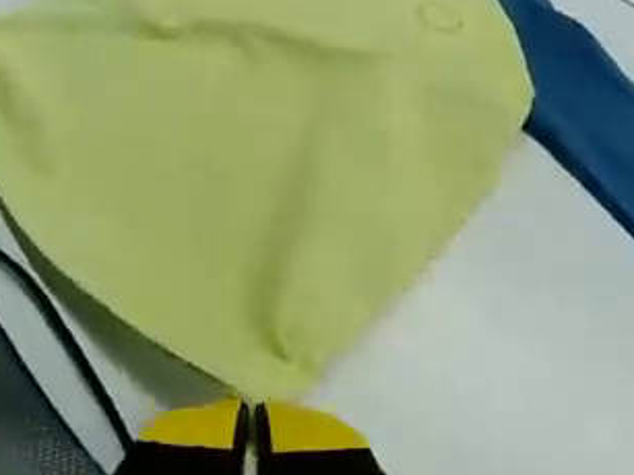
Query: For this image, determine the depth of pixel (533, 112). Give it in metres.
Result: 0.227 m
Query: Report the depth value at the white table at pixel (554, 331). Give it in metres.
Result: 0.171 m
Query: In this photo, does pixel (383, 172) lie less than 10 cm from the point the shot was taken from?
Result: no
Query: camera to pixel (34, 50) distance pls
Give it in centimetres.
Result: 23.8 cm
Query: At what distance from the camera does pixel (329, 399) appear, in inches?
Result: 6.1 in
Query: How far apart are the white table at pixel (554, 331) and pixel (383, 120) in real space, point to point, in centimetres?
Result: 13.0 cm
